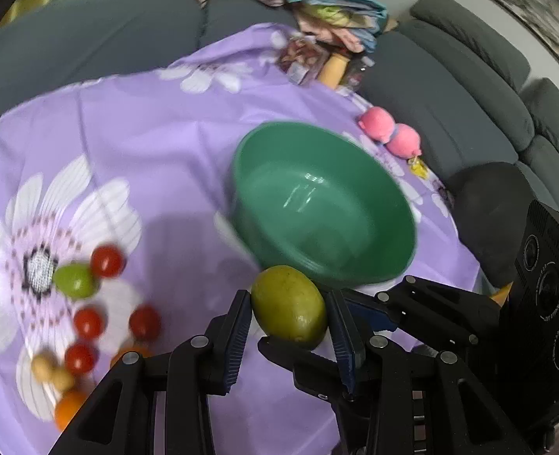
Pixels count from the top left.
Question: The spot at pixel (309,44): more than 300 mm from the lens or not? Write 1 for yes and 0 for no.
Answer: 1

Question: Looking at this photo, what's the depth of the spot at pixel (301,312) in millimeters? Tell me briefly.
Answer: Its depth is about 101 mm.

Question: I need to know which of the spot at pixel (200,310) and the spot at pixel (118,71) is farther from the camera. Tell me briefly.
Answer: I think the spot at pixel (118,71).

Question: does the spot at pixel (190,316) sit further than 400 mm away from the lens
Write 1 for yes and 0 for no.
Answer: 0

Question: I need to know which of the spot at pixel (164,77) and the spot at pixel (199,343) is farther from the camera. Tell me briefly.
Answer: The spot at pixel (164,77) sits farther back.

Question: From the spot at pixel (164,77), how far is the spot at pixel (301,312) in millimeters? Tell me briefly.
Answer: Approximately 485 mm.

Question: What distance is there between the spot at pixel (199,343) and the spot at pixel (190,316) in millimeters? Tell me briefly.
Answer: Straight line: 119 mm.

